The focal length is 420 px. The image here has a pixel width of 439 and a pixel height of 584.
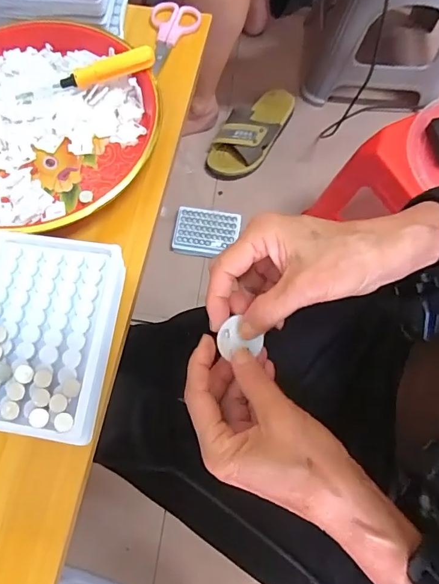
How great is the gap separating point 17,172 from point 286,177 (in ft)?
2.37

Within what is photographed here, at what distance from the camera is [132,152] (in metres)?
0.36

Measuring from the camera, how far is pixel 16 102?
1.163 feet

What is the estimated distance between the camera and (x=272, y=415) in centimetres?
24.9

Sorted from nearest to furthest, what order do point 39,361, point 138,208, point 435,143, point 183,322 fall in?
point 39,361 < point 138,208 < point 183,322 < point 435,143

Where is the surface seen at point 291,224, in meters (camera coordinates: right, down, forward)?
(0.043, -0.042, 0.272)

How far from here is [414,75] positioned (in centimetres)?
96.0

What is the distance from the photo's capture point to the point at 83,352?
26.4 cm

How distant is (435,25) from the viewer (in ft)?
3.72

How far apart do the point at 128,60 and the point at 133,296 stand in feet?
0.66

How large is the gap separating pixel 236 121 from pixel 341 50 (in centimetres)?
26.3

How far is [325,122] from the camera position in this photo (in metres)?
1.01

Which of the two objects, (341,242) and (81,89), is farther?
(81,89)

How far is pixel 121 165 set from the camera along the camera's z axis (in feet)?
1.16

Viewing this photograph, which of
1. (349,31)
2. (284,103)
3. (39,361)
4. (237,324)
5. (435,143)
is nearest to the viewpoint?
(39,361)

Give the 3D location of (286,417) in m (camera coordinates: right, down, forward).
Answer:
(0.036, 0.071, 0.248)

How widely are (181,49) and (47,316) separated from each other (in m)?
0.30

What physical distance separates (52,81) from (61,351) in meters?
0.25

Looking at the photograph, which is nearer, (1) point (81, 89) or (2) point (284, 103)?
(1) point (81, 89)

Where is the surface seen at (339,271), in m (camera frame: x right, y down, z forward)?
(0.068, -0.012, 0.261)

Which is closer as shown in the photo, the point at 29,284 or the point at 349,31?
the point at 29,284

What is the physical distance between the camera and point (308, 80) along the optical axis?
3.928 feet

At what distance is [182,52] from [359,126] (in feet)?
2.33
